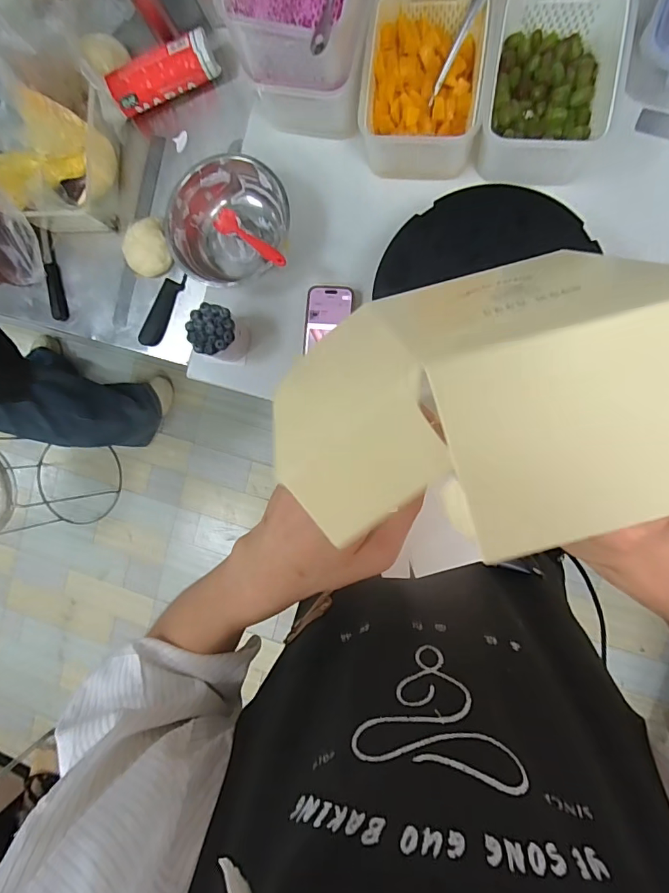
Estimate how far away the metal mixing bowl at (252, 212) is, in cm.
69.2
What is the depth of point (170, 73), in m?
0.693
